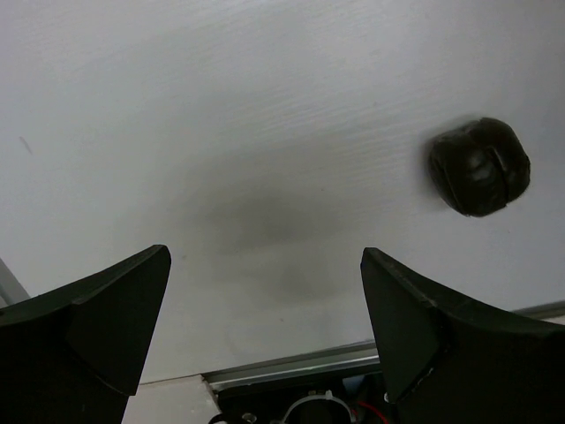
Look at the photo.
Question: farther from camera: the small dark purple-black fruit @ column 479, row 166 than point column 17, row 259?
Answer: No

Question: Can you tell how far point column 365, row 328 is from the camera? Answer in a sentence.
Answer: I'd say 31.7 centimetres.

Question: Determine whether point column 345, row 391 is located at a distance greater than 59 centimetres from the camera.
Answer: No

